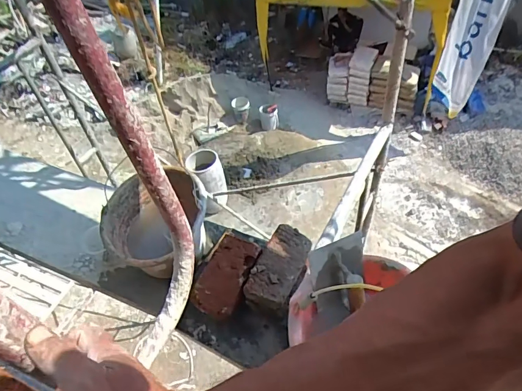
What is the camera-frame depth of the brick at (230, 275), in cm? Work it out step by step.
Edges: (242, 238), (206, 314)
True span across the line of sight ≈ 19.6 cm
Span in the image = √((242 - 206)² + (314 - 238)²) = 84 px
Focal length ≈ 400 px
Distance from the camera = focal length × true span / span in the image = 400 × 19.6 / 84 = 93.3 cm
